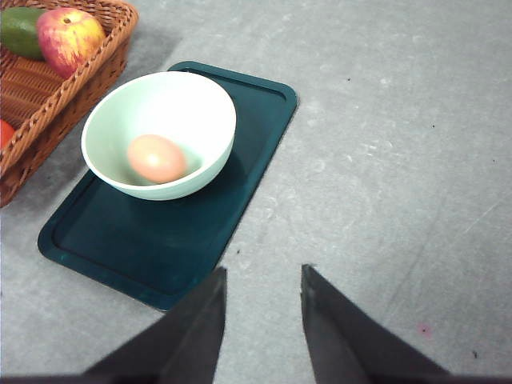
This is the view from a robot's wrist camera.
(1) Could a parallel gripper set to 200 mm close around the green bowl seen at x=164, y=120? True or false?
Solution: True.
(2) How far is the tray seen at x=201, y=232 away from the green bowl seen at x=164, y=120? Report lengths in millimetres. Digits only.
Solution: 123
